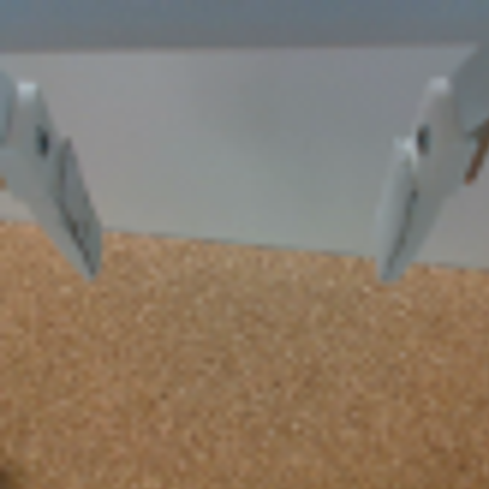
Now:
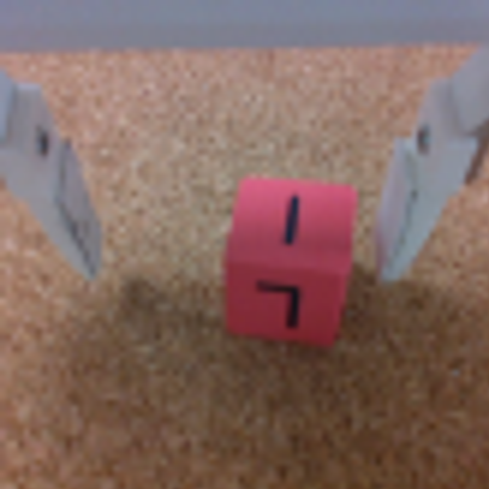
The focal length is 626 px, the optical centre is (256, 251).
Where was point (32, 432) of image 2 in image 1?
out of view
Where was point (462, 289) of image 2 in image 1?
out of view
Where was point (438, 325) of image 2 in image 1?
out of view
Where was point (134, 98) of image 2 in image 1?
[358, 365]
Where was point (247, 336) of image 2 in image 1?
out of view
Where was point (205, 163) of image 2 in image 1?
[430, 424]
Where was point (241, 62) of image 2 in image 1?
[421, 328]
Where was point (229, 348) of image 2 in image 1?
out of view
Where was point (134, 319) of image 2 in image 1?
out of view
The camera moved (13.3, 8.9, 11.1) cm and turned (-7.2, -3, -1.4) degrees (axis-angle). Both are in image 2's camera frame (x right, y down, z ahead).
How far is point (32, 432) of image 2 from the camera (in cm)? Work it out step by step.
Same point in image 1: out of view, so can't triangulate
Depth by eye ≈ 17.3 cm
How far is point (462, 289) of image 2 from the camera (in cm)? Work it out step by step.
Same point in image 1: out of view, so can't triangulate
Depth by eye ≈ 20.6 cm
